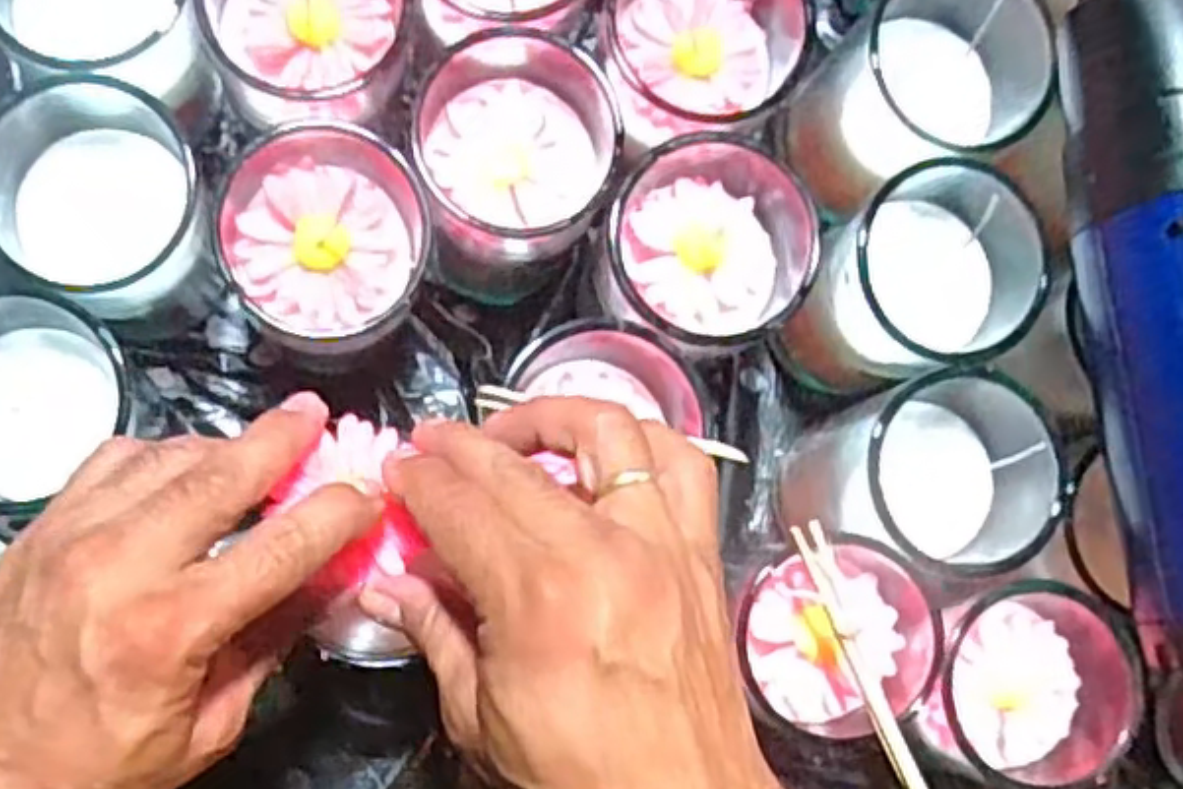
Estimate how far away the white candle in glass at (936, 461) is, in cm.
42.9
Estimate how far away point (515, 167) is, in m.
0.385
